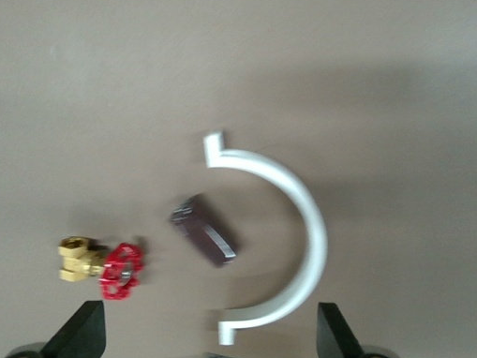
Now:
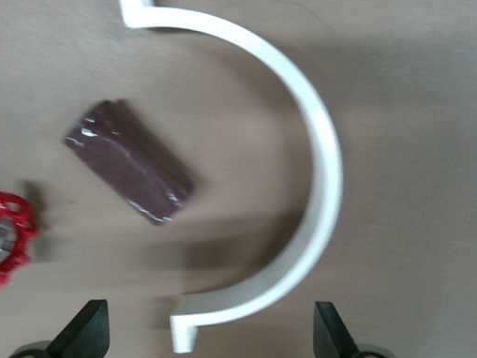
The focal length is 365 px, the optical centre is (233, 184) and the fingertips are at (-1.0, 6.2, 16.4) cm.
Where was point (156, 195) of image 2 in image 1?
[218, 251]
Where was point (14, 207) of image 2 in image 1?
[134, 252]
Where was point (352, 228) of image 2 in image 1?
[333, 274]
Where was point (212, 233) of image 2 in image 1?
[247, 272]
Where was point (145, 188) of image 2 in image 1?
[212, 247]
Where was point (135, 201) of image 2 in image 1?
[204, 253]
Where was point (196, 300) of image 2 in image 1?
[235, 312]
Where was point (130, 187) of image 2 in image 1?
[203, 245]
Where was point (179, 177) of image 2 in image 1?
[231, 241]
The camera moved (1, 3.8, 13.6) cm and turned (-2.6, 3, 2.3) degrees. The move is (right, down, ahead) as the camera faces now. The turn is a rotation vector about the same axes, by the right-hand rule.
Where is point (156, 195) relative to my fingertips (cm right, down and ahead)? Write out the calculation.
Same point in image 1: (218, 251)
Lens distortion: small
With the camera's turn undone = (218, 251) rotated by (2.6, -3, -2.3) degrees = (201, 235)
Disparity in x = 201 − 156 = 45 px
Pixels from centre = 201 − 233 = -32 px
Depth = (focal length × move right − pixels from centre × move ahead) ÷ disparity = (365 × 1 − (-32) × 13.6) ÷ 45 = (365 − (-435.2)) ÷ 45 = 800.2 ÷ 45 = 17.8 cm
Right of the camera = (x − centre x) × depth ÷ focal length = (156 − 233) × 17.8 ÷ 365 = -3.8 cm
Down from the camera = (y − centre y) × depth ÷ focal length = (195 − 184) × 17.8 ÷ 365 = 0.5 cm
From the fingertips = (right, down, depth) − fingertips = (-3.8, 0.5, 17.8) − (-1.0, 6.2, 16.4) = (-2.8, -5.7, 1.4) cm
Between the fingers? no
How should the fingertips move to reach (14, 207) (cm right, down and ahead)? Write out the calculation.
Same point in image 1: (134, 252)
Lens distortion: small
With the camera's turn undone = (134, 252) rotated by (2.6, -3, -2.3) degrees = (117, 240)
Disparity in x = 117 − 14 = 103 px
Pixels from centre = 117 − 233 = -116 px
Depth = (focal length × move right − pixels from centre × move ahead) ÷ disparity = (365 × 1 − (-116) × 13.6) ÷ 103 = (365 − (-1577.6)) ÷ 103 = 1942.6 ÷ 103 = 18.9 cm
Right of the camera = (x − centre x) × depth ÷ focal length = (14 − 233) × 18.9 ÷ 365 = -11.3 cm
Down from the camera = (y − centre y) × depth ÷ focal length = (207 − 184) × 18.9 ÷ 365 = 1.2 cm
From the fingertips = (right, down, depth) − fingertips = (-11.3, 1.2, 18.9) − (-1.0, 6.2, 16.4) = (-10.3, -5.0, 2.5) cm
Between the fingers? no
